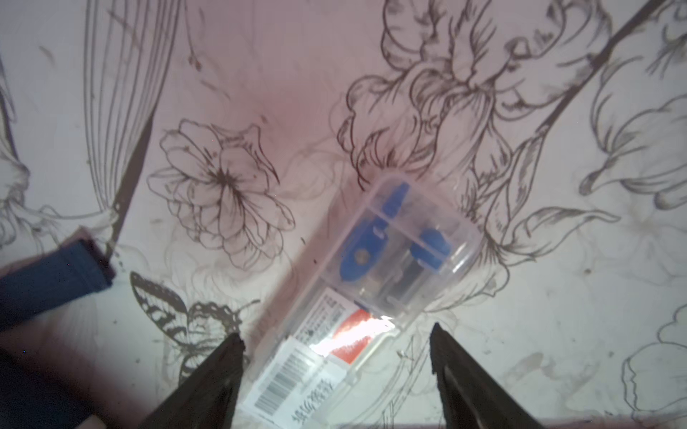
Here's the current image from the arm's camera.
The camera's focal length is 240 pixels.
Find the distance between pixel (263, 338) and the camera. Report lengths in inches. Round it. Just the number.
5
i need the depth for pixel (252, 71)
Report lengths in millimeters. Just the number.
90
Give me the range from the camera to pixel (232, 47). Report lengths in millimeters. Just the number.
88
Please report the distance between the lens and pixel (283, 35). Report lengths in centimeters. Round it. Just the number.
9
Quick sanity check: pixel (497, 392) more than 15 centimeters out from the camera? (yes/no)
No.
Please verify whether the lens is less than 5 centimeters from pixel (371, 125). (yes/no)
No.
